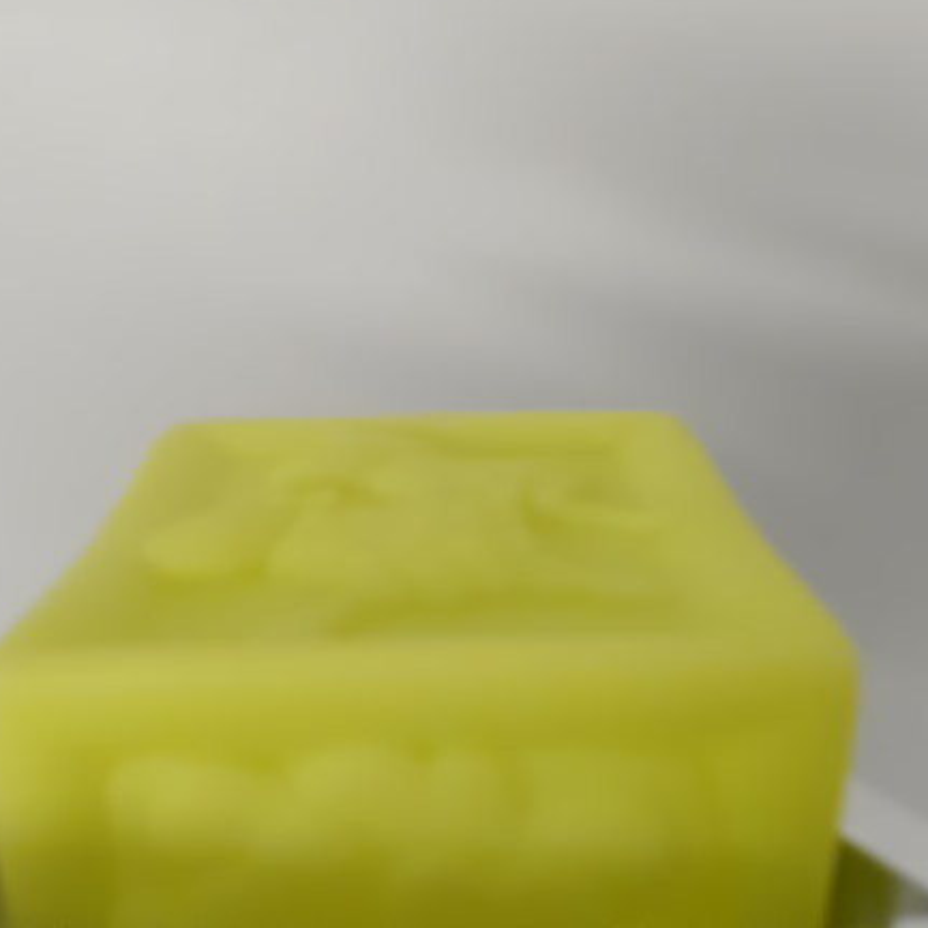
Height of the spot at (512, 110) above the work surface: 0.0 inches.
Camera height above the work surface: 10.5 inches.
